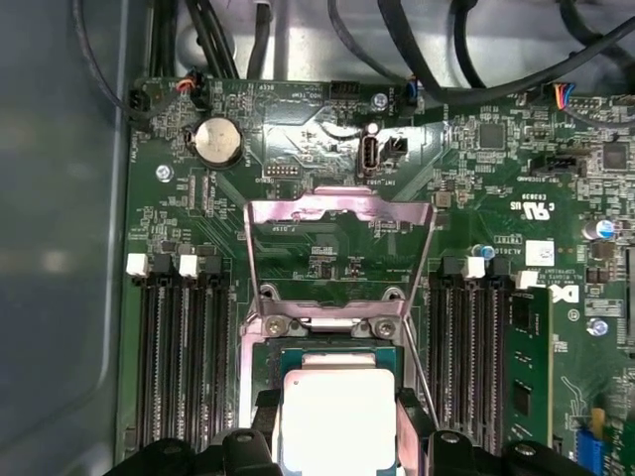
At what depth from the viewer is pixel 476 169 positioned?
0.583 feet

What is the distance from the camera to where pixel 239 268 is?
0.565ft

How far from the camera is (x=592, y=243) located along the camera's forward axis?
0.177 m

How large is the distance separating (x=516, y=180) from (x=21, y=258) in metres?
0.191

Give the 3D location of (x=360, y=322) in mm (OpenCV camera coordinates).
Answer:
(19, 35, 169)

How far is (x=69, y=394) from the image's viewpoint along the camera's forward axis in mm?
138

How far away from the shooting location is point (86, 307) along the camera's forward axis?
0.487 feet

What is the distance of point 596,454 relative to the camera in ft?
0.537

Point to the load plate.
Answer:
[337, 208]

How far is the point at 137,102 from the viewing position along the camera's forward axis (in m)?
0.166

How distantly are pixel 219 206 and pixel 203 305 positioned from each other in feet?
0.143

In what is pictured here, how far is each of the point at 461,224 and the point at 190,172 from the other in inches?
4.83

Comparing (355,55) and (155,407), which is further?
(355,55)

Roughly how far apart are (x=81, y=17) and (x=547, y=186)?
19.9 centimetres

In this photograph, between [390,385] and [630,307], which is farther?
[630,307]

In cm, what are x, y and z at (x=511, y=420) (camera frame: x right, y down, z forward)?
(8.1, 7.4, 16.2)

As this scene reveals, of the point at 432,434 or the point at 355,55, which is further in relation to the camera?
the point at 355,55

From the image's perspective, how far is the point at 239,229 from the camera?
0.568 ft
